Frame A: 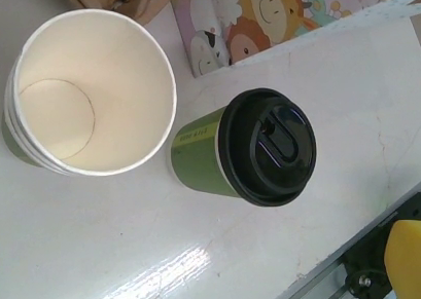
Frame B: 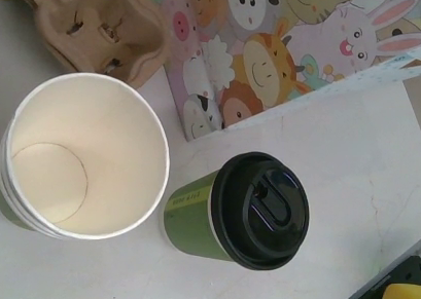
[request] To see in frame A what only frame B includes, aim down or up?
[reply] up
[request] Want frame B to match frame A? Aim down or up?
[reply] down
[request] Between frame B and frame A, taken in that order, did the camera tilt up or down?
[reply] down
